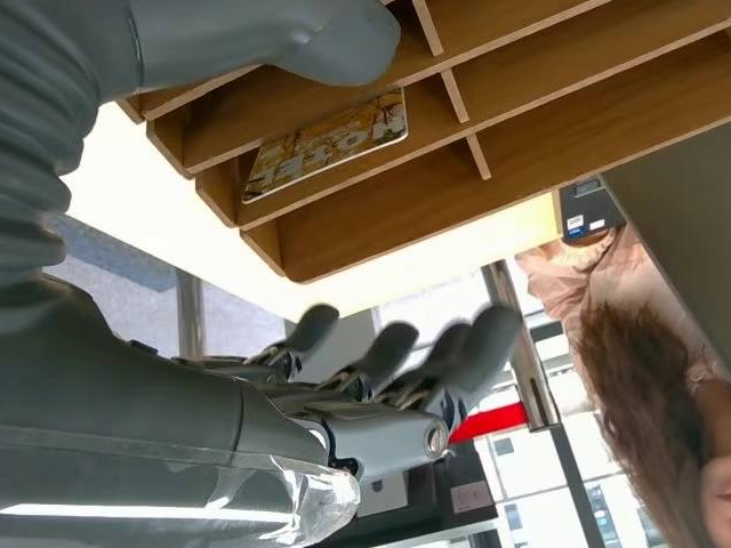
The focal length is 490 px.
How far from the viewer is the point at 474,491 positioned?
0.905m

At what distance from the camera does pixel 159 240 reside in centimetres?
40.1

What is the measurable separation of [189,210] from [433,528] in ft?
2.332

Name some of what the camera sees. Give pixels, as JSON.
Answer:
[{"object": "tray", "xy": [549, 90]}]

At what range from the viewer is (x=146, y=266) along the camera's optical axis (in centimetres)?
174.1

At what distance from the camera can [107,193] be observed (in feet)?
1.113

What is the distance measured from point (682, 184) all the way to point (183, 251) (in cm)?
36.4

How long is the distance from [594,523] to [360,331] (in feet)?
8.169

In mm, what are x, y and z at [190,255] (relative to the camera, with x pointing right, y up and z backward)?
(-150, 16, -431)

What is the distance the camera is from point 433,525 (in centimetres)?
83.3

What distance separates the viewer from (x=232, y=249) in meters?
0.436

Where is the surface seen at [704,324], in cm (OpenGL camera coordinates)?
(12.3, -1.8, -17.0)

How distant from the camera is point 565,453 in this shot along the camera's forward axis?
290.8 centimetres

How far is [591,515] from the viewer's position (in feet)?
8.925

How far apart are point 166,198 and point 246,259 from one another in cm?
11.4
